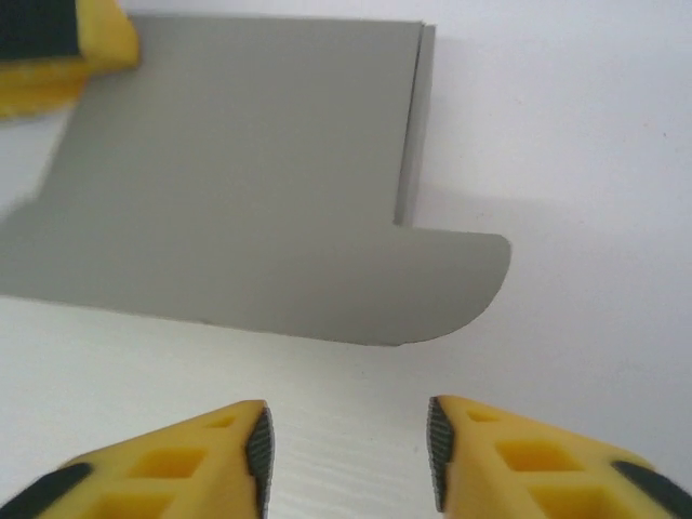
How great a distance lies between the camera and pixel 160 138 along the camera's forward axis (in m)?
0.16

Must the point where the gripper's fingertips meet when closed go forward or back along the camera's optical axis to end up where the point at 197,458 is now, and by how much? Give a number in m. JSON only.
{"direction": "back", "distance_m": 0.024}

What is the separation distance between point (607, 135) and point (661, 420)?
4.95 inches

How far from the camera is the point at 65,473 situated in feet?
0.20

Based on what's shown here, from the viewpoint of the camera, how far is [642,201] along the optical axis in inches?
7.30

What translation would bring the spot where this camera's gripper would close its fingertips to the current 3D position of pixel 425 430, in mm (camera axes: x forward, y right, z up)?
(69, 29, -31)

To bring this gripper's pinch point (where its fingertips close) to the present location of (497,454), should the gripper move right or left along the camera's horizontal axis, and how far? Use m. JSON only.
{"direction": "right", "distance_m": 0.023}

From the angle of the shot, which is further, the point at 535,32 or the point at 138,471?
the point at 535,32

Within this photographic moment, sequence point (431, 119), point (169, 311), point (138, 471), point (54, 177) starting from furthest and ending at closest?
point (431, 119) > point (54, 177) > point (169, 311) > point (138, 471)

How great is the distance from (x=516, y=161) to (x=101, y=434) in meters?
0.22

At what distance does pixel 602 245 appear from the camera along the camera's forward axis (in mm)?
180

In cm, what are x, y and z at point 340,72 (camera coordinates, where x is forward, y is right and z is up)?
(16.2, -0.3, 7.2)

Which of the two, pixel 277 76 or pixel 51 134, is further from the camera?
pixel 51 134

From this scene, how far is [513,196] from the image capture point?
19.2cm

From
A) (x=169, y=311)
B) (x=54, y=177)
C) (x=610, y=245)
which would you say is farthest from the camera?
(x=610, y=245)

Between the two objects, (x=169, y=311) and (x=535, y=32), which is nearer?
(x=169, y=311)

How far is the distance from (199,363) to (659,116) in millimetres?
240

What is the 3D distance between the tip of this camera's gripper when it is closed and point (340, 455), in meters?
0.08

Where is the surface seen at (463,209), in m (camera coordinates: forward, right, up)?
(0.192, 0.052, 0.023)

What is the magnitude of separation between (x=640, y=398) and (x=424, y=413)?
0.08 m

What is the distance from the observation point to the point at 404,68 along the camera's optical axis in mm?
160

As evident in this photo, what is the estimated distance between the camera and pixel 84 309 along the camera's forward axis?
0.633 feet

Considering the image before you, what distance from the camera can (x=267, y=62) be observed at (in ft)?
0.55

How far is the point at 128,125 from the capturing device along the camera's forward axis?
161mm

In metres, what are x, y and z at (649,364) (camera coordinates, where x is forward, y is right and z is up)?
(0.163, 0.118, -0.041)

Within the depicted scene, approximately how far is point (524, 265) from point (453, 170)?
2.16 inches
